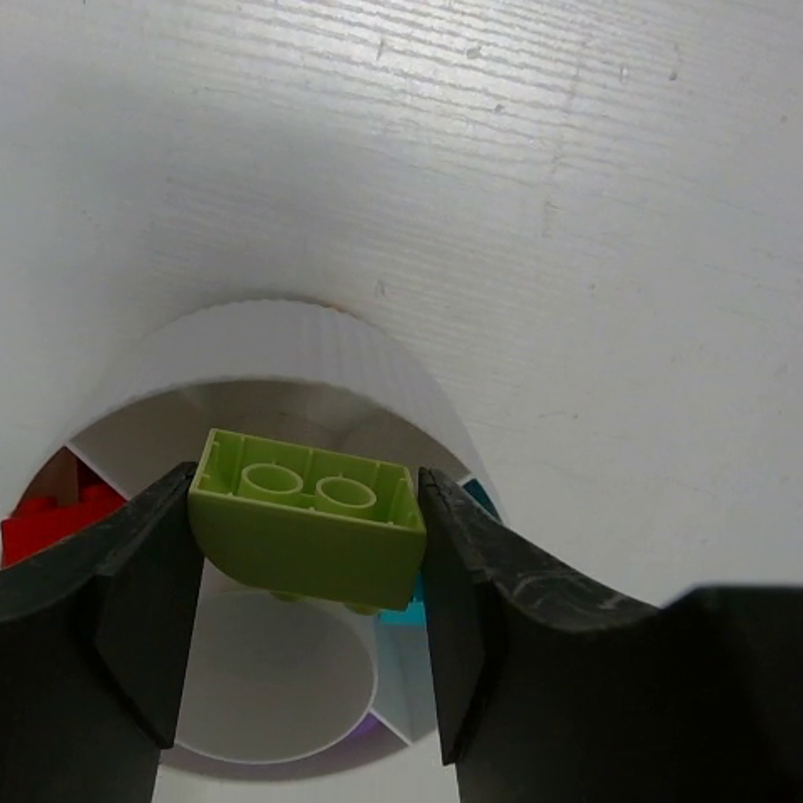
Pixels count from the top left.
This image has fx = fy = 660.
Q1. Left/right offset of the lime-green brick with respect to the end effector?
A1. left: 0.4 cm

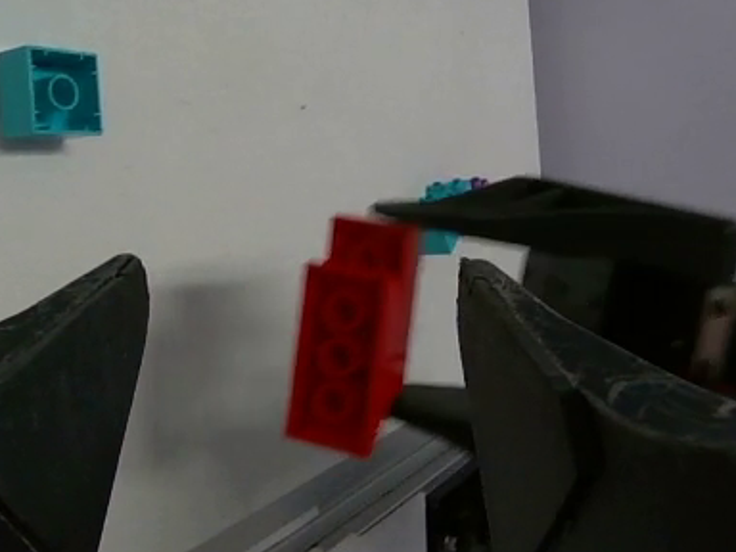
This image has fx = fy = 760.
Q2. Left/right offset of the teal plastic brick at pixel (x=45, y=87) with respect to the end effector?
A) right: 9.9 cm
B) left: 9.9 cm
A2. B

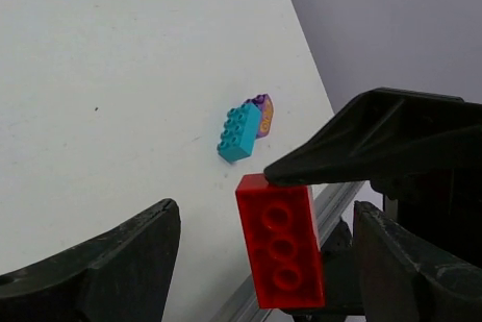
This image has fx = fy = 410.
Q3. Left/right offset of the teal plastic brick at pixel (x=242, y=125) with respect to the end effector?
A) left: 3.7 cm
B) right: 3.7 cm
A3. A

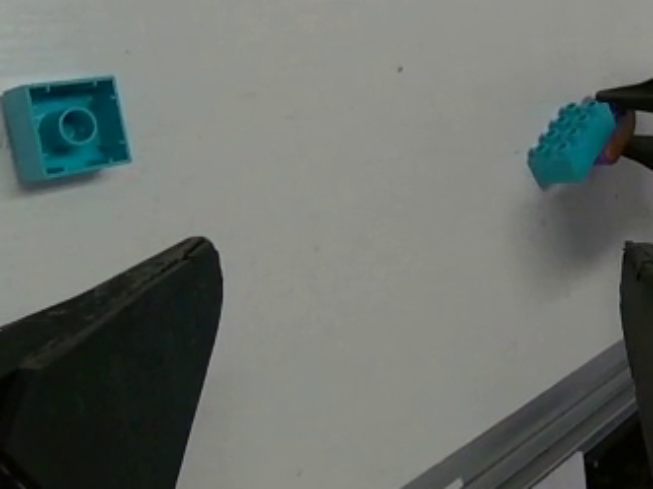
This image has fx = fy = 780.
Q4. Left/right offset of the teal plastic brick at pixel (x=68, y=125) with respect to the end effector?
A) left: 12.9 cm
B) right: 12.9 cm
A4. A

